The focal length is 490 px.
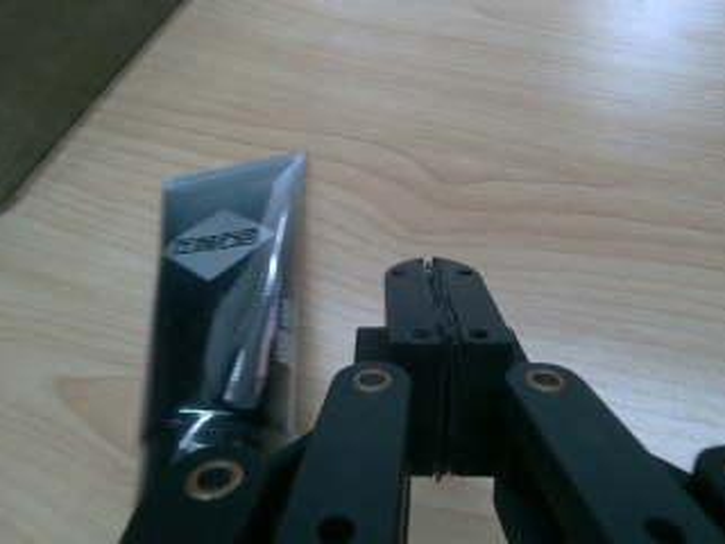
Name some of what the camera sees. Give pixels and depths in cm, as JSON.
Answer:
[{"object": "tube", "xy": [229, 300], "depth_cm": 15.8}]

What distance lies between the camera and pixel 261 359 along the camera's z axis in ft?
0.489

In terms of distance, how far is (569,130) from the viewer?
0.633ft

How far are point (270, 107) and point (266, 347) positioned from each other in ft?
0.430

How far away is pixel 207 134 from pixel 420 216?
11.4 cm

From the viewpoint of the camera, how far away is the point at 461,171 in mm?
193

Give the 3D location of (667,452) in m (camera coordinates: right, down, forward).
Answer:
(0.084, 0.050, 0.131)

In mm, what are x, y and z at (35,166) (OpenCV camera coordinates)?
(-155, -50, 240)

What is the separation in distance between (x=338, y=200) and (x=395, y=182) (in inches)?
0.93

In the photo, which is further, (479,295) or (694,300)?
(694,300)

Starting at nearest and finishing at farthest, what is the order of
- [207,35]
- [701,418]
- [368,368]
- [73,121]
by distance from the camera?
[368,368] → [701,418] → [73,121] → [207,35]

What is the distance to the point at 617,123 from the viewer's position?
19.0 centimetres

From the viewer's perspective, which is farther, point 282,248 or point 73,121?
point 73,121

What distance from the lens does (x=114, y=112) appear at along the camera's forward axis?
0.255 meters

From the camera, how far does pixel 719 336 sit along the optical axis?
14.3cm

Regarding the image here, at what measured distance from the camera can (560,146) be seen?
19.0 cm

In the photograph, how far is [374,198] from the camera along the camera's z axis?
0.195 meters

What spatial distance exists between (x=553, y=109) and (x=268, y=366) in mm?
152
